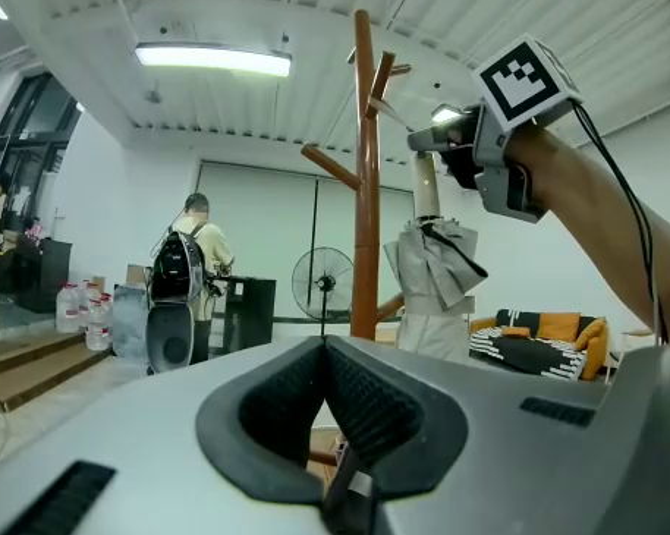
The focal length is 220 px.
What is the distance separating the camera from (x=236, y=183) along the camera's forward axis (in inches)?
216.16

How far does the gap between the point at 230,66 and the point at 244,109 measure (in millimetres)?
1990

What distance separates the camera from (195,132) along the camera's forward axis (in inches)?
192.06

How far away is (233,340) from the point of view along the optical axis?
190.50 inches

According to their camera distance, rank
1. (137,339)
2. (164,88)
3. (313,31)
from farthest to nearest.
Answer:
(137,339) > (164,88) > (313,31)

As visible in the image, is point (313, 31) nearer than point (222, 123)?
Yes

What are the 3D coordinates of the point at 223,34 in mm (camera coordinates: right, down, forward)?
(-1760, -3563, 2064)

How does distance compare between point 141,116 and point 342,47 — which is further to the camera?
point 141,116

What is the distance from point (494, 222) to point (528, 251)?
1.419 m

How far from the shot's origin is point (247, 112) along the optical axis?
417.1cm

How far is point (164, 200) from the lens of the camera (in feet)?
16.140

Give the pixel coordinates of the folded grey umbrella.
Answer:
[434,261]

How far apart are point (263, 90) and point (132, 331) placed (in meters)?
6.393

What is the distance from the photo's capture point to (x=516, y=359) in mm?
3953

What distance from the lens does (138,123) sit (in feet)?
13.715

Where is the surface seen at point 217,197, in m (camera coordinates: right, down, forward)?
(-3.221, -1.849, 5.398)

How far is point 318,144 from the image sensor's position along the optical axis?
5.575 meters

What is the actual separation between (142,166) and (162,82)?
8.889 feet
